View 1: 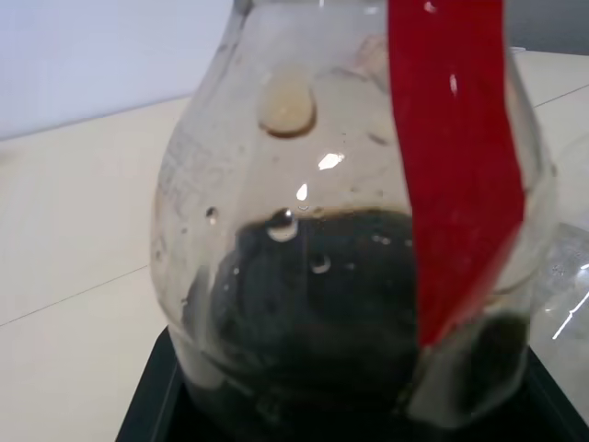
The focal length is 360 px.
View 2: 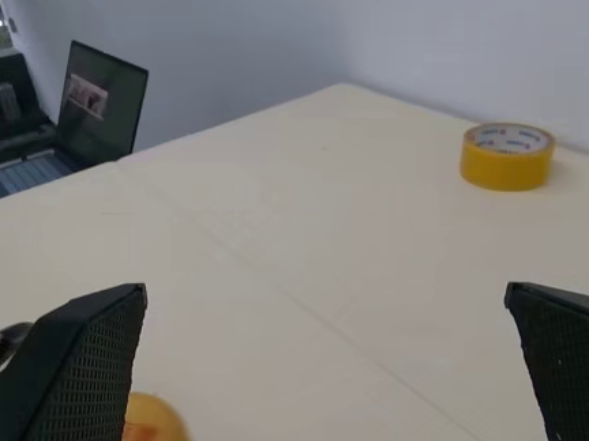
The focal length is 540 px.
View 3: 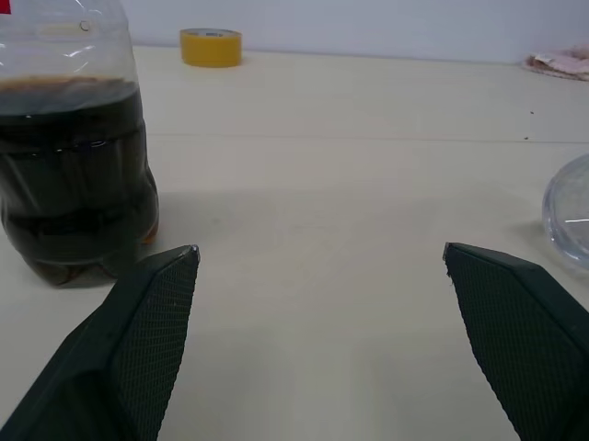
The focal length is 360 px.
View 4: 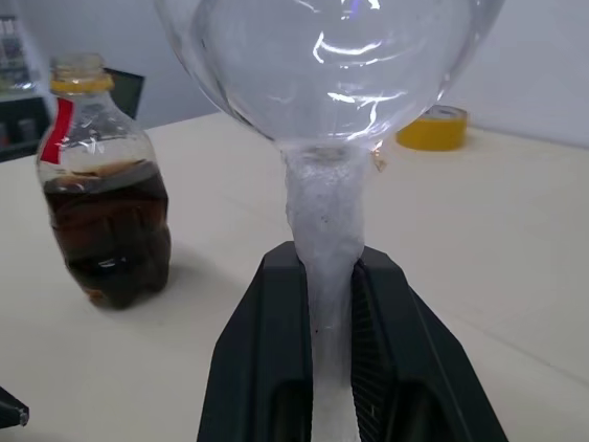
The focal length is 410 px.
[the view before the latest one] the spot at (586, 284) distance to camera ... 196 mm
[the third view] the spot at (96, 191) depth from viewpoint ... 151 mm
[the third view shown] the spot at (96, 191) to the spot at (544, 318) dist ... 157 mm
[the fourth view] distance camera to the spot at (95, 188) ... 239 mm
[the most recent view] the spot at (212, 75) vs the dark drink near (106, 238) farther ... the dark drink near (106, 238)
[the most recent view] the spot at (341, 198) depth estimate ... 80 mm
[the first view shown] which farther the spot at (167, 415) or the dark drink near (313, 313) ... the dark drink near (313, 313)
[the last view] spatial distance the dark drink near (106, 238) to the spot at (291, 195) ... 208 mm
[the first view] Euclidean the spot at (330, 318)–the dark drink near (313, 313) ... 6 mm
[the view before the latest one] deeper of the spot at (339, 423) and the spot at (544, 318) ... the spot at (339, 423)
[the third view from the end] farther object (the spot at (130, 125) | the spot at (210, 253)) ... the spot at (130, 125)
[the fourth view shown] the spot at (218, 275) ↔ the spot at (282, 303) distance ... 263 mm
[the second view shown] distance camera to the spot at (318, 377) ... 362 mm
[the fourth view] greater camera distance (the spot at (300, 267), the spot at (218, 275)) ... the spot at (218, 275)
